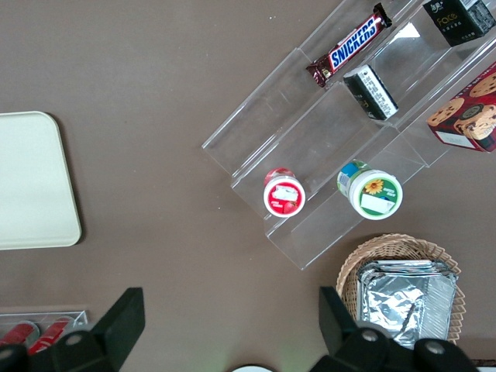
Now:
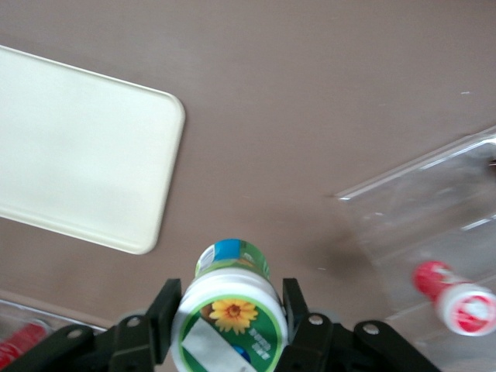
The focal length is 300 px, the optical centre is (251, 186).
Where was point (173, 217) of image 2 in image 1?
[87, 207]
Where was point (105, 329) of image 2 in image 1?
[78, 312]
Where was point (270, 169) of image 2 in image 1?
[142, 141]
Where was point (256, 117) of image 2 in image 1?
[113, 103]
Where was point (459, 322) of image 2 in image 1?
[276, 209]
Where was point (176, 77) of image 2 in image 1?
[38, 95]
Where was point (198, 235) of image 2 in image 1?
[112, 215]
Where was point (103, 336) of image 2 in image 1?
on the gripper
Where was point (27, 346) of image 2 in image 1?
[19, 341]
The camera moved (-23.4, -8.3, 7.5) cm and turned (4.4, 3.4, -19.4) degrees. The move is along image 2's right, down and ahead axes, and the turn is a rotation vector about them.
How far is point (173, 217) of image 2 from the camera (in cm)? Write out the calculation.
In image 1: (87, 207)
Lens distortion: small
With the camera's turn undone = (87, 207) rotated by (-4.4, -3.4, 19.4) degrees = (62, 170)
Disparity in x = 62 - 173 = -111 px
Pixels from centre = 62 - 251 = -189 px
Depth = (focal length · move right - pixels from centre · move ahead) / disparity = (300 · (-23.4) - (-189) · 7.5) / (-111) = (-7020 - (-1417.5)) / (-111) = -5602.5 / (-111) = 50.5 cm
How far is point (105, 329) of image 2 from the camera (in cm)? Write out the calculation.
In image 1: (78, 312)
Lens distortion: small
With the camera's turn undone = (78, 312) rotated by (-4.4, -3.4, 19.4) degrees = (9, 272)
Disparity in x = 9 - 105 = -96 px
Pixels from centre = 9 - 251 = -242 px
Depth = (focal length · move right - pixels from centre · move ahead) / disparity = (300 · (-23.4) - (-242) · 7.5) / (-96) = (-7020 - (-1815)) / (-96) = -5205 / (-96) = 54.2 cm
